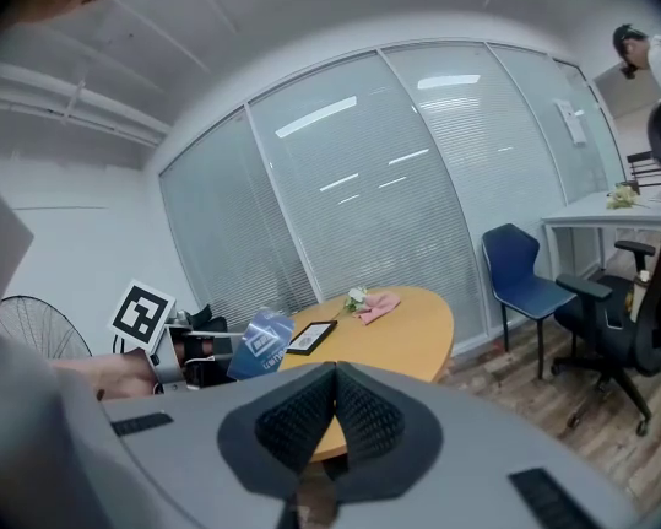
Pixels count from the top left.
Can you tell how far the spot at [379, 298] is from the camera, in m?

Looks like 0.741 metres.

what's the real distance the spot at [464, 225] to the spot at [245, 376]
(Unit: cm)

132.9 centimetres

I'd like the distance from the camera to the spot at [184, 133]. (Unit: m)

That's 1.240 metres.

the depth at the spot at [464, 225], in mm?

Somewhere near 1024 millimetres.

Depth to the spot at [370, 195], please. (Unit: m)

1.099 metres.

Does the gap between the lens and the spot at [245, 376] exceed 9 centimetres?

Yes

